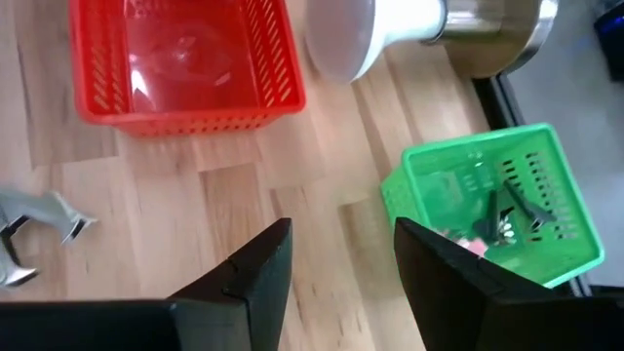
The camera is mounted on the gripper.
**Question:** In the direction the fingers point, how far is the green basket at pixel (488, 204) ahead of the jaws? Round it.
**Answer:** Approximately 16cm

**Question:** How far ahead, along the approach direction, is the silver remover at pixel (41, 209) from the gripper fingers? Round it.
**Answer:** Approximately 5cm

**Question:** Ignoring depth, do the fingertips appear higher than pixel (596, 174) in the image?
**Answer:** No

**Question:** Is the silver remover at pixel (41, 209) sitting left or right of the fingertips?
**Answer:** Left

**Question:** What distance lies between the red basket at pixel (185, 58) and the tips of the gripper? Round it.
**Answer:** Approximately 19cm

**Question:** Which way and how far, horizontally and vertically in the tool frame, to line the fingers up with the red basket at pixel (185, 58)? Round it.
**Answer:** Left: 11cm / up: 5cm

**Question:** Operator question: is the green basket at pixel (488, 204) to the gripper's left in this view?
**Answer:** No

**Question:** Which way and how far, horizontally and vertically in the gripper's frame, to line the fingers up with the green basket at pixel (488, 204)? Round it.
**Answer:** Right: 14cm / down: 7cm

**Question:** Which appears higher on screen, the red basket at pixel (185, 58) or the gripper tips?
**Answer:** The red basket at pixel (185, 58)

